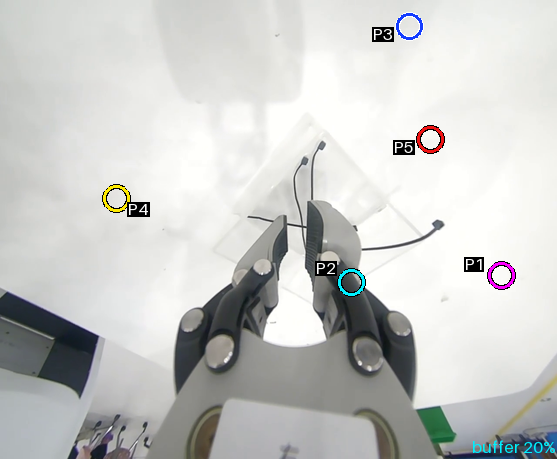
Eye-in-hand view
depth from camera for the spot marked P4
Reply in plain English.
I'd estimate 14 centimetres.
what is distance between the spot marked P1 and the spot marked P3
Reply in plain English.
Roughly 25 centimetres in a straight line.
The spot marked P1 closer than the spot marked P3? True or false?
false
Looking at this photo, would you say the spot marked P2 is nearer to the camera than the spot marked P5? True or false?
true
